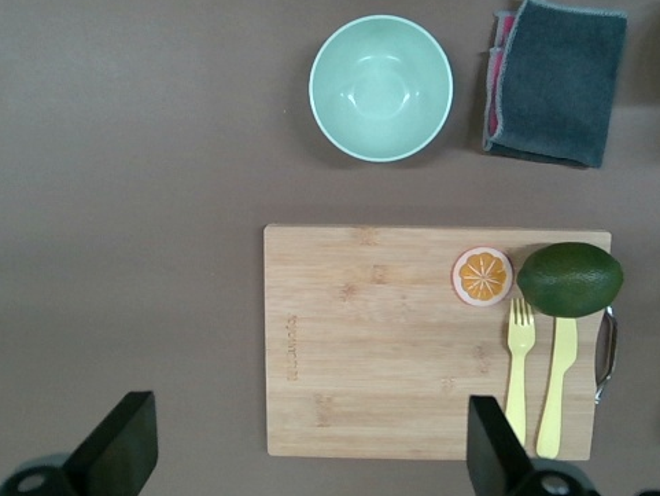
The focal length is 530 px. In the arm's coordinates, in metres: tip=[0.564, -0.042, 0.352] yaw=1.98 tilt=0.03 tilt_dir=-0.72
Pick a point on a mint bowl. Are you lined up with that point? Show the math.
Mint bowl: at (380, 79)
Going straight down, the gripper lands at: (345, 232)
Gap right in the picture ~ 0.034 m
Gap up in the picture ~ 0.140 m
Picture right, in the arm's axes = (cos(yaw), sin(yaw)) = (cos(1.98), sin(1.98)) = (-0.398, 0.917)
Picture up, in the arm's axes = (-sin(yaw), cos(yaw)) = (-0.917, -0.398)
Move = gap right * picture right + gap up * picture up = 0.034 * (-0.398, 0.917) + 0.140 * (-0.917, -0.398) = (-0.142, -0.025) m
Goal = tip + move = (0.564, -0.042) + (-0.142, -0.025) = (0.422, -0.067) m
Length of the move = sqrt((-0.142)**2 + (-0.025)**2) = 0.144 m
Lined up (within 0.02 m)? 0.144 >= 0.02, so no
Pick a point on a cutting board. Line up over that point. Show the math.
Cutting board: at (378, 353)
Going straight down, the gripper lands at: (345, 232)
Gap right in the picture ~ 0.031 m
Gap up in the picture ~ -0.121 m
Picture right, in the arm's axes = (cos(yaw), sin(yaw)) = (cos(1.98), sin(1.98)) = (-0.398, 0.917)
Picture up, in the arm's axes = (-sin(yaw), cos(yaw)) = (-0.917, -0.398)
Move = gap right * picture right + gap up * picture up = 0.031 * (-0.398, 0.917) + (-0.121) * (-0.917, -0.398) = (0.099, 0.077) m
Goal = tip + move = (0.564, -0.042) + (0.099, 0.077) = (0.663, 0.035) m
Length of the move = sqrt(0.099**2 + 0.077**2) = 0.125 m
Lined up before moving (within 0.02 m)? 0.125 >= 0.02, so no
